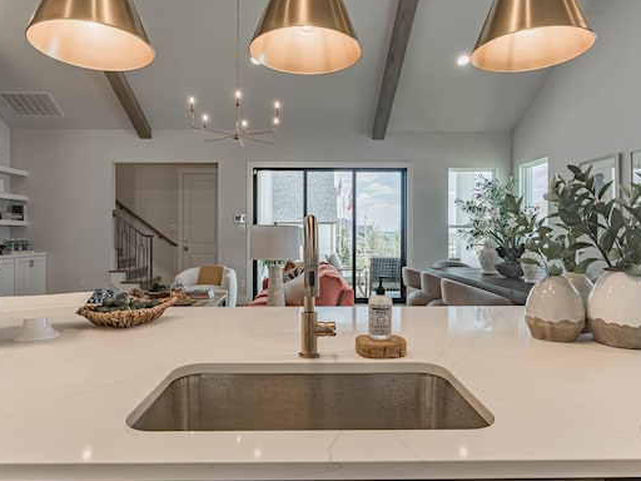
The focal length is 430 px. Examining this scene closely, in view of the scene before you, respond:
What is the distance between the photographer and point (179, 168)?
7.74 metres

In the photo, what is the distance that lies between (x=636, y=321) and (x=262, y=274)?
5999mm

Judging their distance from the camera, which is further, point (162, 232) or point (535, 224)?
point (162, 232)

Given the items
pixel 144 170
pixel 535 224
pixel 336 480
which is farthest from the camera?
pixel 144 170

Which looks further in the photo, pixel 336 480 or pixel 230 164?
pixel 230 164

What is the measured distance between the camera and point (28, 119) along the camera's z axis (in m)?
6.28

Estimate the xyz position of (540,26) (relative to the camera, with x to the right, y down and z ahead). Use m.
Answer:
(0.55, -0.54, 1.09)

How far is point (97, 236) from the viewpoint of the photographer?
6570 mm

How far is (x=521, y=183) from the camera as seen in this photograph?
21.4 feet

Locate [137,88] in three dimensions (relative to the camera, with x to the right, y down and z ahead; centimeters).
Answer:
(-248, -205, 577)

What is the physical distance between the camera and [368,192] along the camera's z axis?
271 inches

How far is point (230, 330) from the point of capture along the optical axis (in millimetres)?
1392

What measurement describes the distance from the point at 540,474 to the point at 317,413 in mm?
567

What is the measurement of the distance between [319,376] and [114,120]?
254 inches

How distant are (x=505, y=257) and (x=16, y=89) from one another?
251 inches

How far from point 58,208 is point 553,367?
7.20 metres

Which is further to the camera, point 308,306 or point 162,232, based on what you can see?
point 162,232

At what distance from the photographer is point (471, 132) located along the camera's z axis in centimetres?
671

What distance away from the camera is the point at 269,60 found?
1.40 metres

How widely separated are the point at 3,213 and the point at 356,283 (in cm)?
532

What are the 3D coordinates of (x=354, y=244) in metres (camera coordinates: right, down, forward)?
(0.54, 0.07, 6.88)

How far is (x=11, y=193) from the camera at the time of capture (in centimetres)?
644

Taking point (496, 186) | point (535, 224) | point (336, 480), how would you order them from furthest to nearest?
point (496, 186), point (535, 224), point (336, 480)
